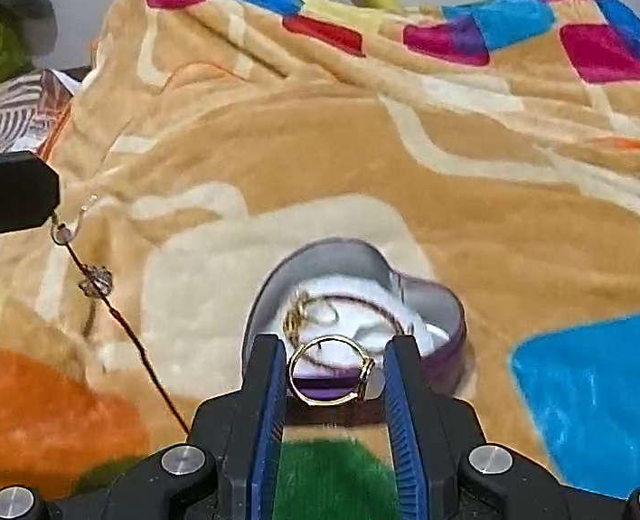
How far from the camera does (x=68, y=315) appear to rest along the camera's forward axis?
1.001ft

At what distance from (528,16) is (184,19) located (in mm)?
447

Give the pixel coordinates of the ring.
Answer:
(331,370)

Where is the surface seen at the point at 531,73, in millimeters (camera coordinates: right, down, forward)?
(259, -223, 619)

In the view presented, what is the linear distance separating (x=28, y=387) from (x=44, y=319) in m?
0.060

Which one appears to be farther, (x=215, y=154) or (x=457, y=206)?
(x=215, y=154)

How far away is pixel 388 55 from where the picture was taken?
0.677 meters

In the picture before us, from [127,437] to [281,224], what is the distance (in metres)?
0.165

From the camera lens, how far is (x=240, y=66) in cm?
62.4

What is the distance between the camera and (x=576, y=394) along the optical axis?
22.8cm

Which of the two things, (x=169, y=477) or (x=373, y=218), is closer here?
(x=169, y=477)

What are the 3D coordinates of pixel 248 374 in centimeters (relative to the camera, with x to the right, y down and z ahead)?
(-1.4, 2.2, 10.5)

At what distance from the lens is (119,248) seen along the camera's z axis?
35.2cm

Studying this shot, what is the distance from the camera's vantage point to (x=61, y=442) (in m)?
0.231

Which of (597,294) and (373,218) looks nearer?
(597,294)

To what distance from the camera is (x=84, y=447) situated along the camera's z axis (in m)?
0.236

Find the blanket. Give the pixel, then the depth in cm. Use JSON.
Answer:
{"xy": [435, 162], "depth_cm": 36.0}

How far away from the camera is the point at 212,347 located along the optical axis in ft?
0.945

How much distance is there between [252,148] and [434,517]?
13.62 inches
